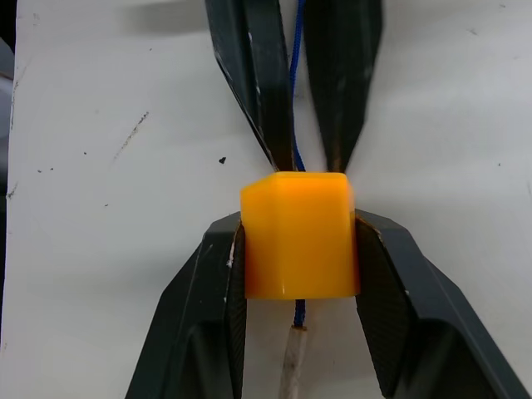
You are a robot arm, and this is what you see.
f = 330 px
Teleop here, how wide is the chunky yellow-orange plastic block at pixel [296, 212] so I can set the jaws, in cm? approx. 3 centimeters
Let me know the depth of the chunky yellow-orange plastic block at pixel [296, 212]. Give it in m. approx. 0.08 meters
